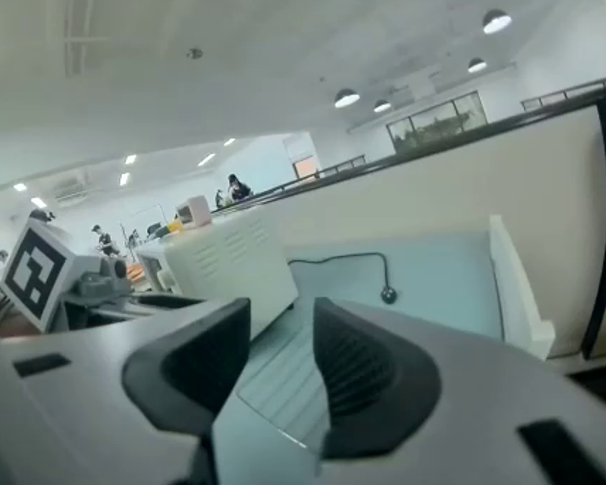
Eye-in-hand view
Question: nearer the camera? the surface at (x=99, y=62) or the surface at (x=326, y=211)
Answer: the surface at (x=326, y=211)

Question: Please tell me the depth of the surface at (x=125, y=96) as seen from the camera.
Answer: 1.85 metres

Question: Okay, how far behind the surface at (x=126, y=75) does the surface at (x=224, y=126) sit?
Answer: 1.37 metres

Question: Which is nearer to the camera, would you say: the surface at (x=213, y=84) or the surface at (x=138, y=129)?
Answer: the surface at (x=138, y=129)

Question: The surface at (x=326, y=211) is how far from the surface at (x=125, y=96)?
Answer: 3.22 metres

Question: Using depth, how far is the surface at (x=224, y=126) from the surface at (x=138, y=129)?
Answer: 1.45 metres

Question: Can you estimate how far the surface at (x=99, y=62) is from the surface at (x=213, y=84)?
Answer: 1.82 metres

